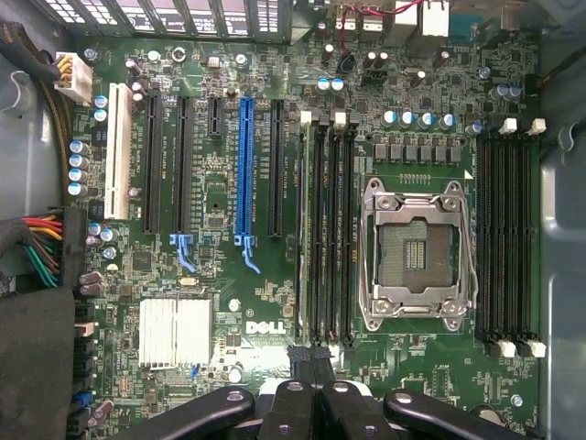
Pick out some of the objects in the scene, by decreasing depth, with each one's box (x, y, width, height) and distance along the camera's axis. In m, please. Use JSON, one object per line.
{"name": "black RAM slot", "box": [518, 143, 18, 195], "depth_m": 0.250}
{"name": "black RAM slot", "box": [477, 141, 14, 196], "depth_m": 0.250}
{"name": "black RAM slot", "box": [494, 141, 16, 192], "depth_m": 0.246}
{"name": "black RAM slot", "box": [325, 129, 16, 213], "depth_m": 0.244}
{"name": "black RAM slot", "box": [340, 117, 18, 231], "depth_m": 0.244}
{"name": "black RAM slot", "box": [294, 134, 13, 204], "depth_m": 0.244}
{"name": "black RAM slot", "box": [267, 99, 18, 138], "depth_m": 0.242}
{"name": "black RAM slot", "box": [309, 126, 18, 219], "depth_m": 0.237}
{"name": "black RAM slot", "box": [208, 97, 16, 42], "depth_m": 0.236}
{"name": "black RAM slot", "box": [143, 95, 21, 139], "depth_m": 0.233}
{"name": "blue expansion slot", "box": [234, 97, 27, 177], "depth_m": 0.233}
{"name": "black expansion slot", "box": [173, 97, 22, 137], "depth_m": 0.233}
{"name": "green computer motherboard", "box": [78, 38, 461, 400], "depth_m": 0.227}
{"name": "white PCI slot", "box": [104, 83, 28, 137], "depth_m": 0.225}
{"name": "white power connector", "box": [54, 52, 38, 54], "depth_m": 0.221}
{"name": "multicolored wire bundle", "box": [53, 56, 19, 28], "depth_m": 0.214}
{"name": "multicolored wire bundle", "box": [22, 214, 41, 73], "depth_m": 0.203}

